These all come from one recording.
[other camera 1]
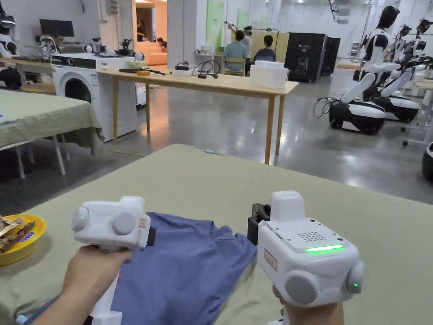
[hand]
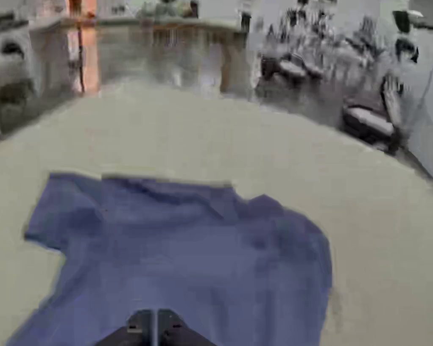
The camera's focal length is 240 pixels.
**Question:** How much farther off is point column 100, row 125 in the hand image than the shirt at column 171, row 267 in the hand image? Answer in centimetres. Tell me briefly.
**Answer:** Close to 30.6 cm.

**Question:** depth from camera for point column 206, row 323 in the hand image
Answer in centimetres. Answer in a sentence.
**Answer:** The depth is 22.6 cm.

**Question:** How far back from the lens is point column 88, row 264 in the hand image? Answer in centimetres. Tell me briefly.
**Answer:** Around 26.9 cm.

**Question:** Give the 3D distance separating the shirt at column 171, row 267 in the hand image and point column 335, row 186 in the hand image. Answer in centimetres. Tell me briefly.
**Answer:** About 45.9 cm, straight-line.

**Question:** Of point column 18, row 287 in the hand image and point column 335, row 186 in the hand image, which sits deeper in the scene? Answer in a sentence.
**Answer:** That's point column 335, row 186 in the hand image.

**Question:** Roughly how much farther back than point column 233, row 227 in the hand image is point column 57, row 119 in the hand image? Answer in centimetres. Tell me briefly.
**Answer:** About 21.7 cm.

